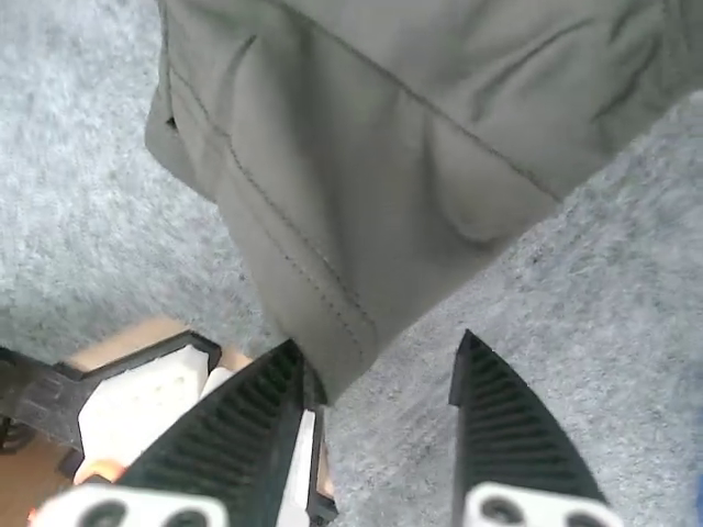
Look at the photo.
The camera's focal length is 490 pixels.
What's the z-distance of the surface at column 365, row 466 from the camera? Answer in a sentence.
=> The camera is 245 mm from the surface at column 365, row 466.
Depth to the surface at column 588, row 366, please. Answer in a sentence.
=> The surface at column 588, row 366 sits about 218 mm away.
What distance separates the surface at column 19, row 183 from the camera? Answer in a sentence.
=> That's 186 mm.
What's the distance from my viewpoint to the surface at column 115, row 177? Tell me briefly.
=> Depth: 185 mm.
How far is the surface at column 528, row 500 from me, looking through this camera? Tell me briefly.
=> About 75 mm.
I want to know how far the surface at column 192, row 122 is from the camera. Tell me briefly.
=> Approximately 160 mm.
How far from the camera would you say the surface at column 426, row 416 is? Tell me briefly.
=> Around 232 mm.
How far would I have to move to get from the surface at column 115, row 177 to the surface at column 528, row 500 in a straight line? Tell me briefly.
=> Somewhere around 175 mm.
